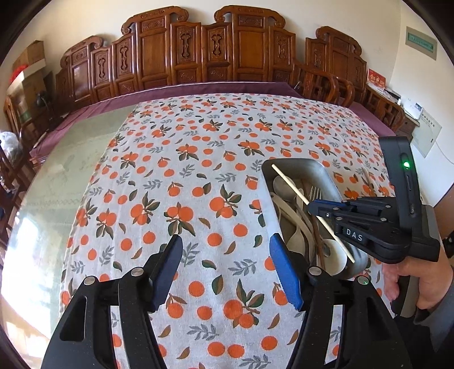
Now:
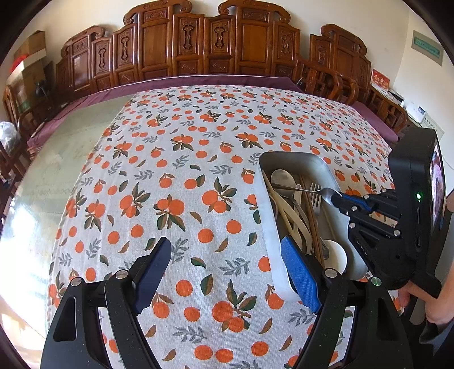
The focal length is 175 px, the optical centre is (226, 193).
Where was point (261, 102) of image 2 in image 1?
[261, 109]
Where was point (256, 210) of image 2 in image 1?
[260, 214]
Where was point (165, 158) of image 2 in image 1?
[172, 168]
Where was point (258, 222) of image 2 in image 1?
[263, 225]
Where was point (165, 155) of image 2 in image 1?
[172, 165]
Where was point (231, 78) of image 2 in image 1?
[230, 85]
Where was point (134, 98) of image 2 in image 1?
[136, 109]
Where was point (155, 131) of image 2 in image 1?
[160, 141]
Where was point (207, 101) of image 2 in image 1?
[209, 111]
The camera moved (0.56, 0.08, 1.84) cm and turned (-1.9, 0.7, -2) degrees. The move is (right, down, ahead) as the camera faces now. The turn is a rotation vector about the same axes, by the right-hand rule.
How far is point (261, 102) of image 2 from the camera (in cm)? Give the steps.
In image 1: (261, 109)
Lens distortion: too large to triangulate
Depth by eye ~ 49.0 cm
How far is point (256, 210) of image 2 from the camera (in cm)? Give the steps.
In image 1: (260, 214)
Lens distortion: small
With the camera's turn undone = (260, 214) rotated by (1.9, -0.7, 2) degrees = (257, 209)
Disparity in x = 257 - 256 = 1 px, too small to triangulate
Depth by eye ~ 25.7 cm
